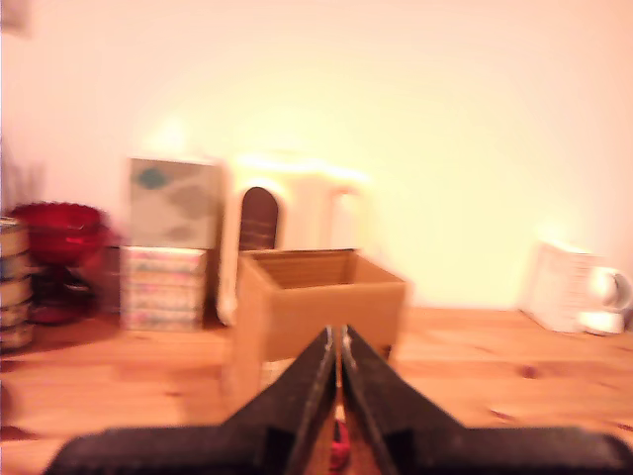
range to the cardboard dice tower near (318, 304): 42.6 centimeters
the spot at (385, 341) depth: 47.9 centimeters
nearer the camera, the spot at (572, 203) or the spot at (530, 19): The spot at (530, 19)
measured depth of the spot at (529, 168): 78.1 centimeters
